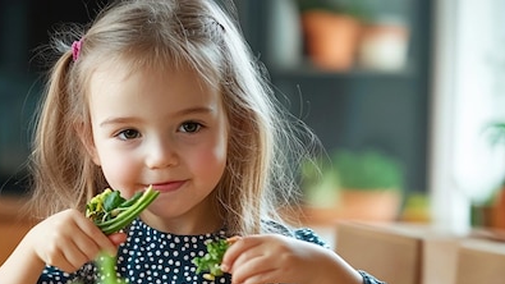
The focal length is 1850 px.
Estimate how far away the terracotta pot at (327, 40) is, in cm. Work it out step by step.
Edges: (331, 12), (331, 70)
Real size ≈ 9.7 cm
Size in pixels = 70 - 12 = 58 px
Depth = focal length × real size / size in pixels = 1850 × 9.7 / 58 = 309.4 cm
